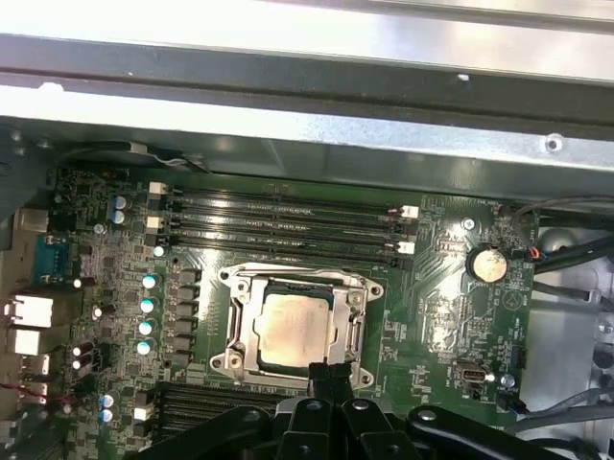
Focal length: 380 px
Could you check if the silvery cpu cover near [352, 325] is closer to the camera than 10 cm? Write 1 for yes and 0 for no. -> 0
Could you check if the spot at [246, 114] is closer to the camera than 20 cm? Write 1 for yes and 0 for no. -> 1
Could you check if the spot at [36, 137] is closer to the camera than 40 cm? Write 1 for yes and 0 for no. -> 1
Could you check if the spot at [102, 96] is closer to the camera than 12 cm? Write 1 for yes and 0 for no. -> 1
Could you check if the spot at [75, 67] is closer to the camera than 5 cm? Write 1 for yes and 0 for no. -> 0
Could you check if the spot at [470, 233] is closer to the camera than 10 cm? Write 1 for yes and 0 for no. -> 0
